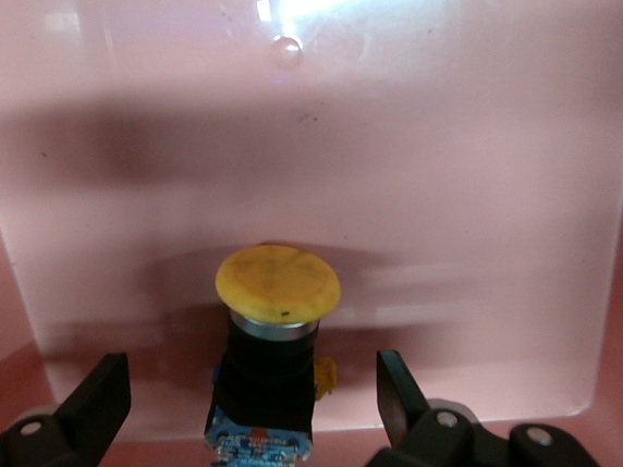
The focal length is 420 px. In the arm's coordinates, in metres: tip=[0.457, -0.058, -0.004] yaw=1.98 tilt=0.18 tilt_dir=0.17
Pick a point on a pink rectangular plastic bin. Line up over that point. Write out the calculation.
Pink rectangular plastic bin: pixel (403, 112)
Spot straight below the gripper: (253, 360)
Offset right in the picture ≈ 0.053 m
Offset up in the picture ≈ 0.094 m
Picture right, in the arm's axes = (cos(yaw), sin(yaw)) = (cos(1.98), sin(1.98)) = (-0.398, 0.917)
Picture up, in the arm's axes = (-sin(yaw), cos(yaw)) = (-0.917, -0.398)
Move = offset right × picture right + offset up × picture up = 0.053 × (-0.398, 0.917) + 0.094 × (-0.917, -0.398) = (-0.107, 0.011) m
Target = tip + move = (0.457, -0.058) + (-0.107, 0.011) = (0.350, -0.047) m
Length of the move = √((-0.107)² + 0.011²) = 0.108 m
Already lined up (within 0.02 m)? 0.108 ≥ 0.02, so no
